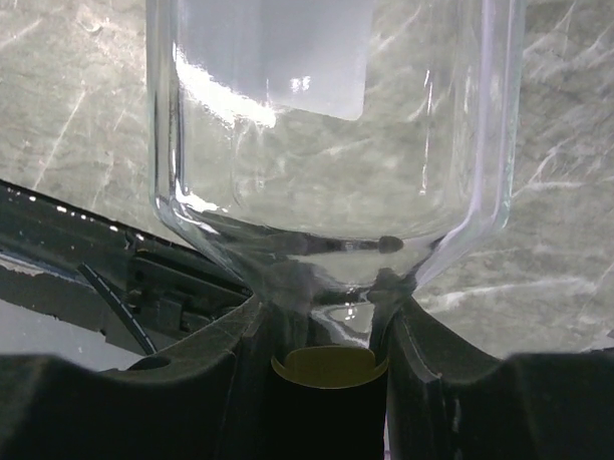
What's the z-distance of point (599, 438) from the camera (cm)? 2.8 cm
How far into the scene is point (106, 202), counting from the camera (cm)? 31.0 cm
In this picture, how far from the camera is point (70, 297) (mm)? 364 mm
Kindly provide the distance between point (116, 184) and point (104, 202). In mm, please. 20 mm
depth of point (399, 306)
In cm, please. 10.6 cm
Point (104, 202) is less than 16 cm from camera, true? no
